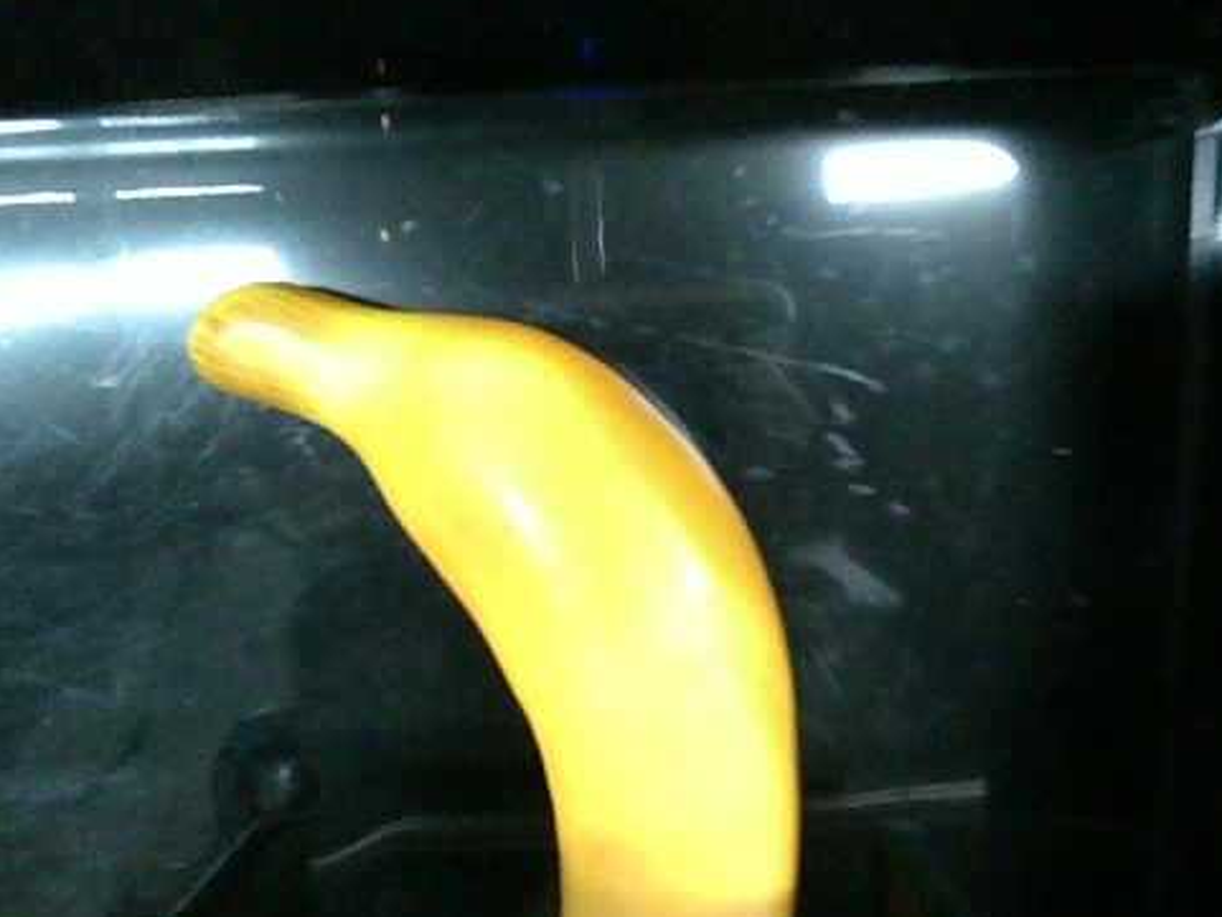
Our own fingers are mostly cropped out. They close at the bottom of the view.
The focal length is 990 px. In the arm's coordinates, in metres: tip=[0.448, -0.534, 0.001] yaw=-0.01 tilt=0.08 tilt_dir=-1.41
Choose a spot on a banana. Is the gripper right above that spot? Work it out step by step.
Banana: at (618, 709)
Spot straight below the gripper: (591, 888)
Error right in the picture ~ 0.007 m
Error up in the picture ~ 0.044 m
Picture right, in the arm's axes = (cos(yaw), sin(yaw)) = (cos(-0.01), sin(-0.01)) = (1.000, -0.010)
Picture up, in the arm's axes = (-sin(yaw), cos(yaw)) = (0.010, 1.000)
Move = error right * picture right + error up * picture up = 0.007 * (1.000, -0.010) + 0.044 * (0.010, 1.000) = (0.007, 0.044) m
Target = tip + move = (0.448, -0.534) + (0.007, 0.044) = (0.455, -0.490) m
Distance to move = sqrt(0.007**2 + 0.044**2) = 0.045 m
Lined up (within 0.02 m)? 0.045 >= 0.02, so no
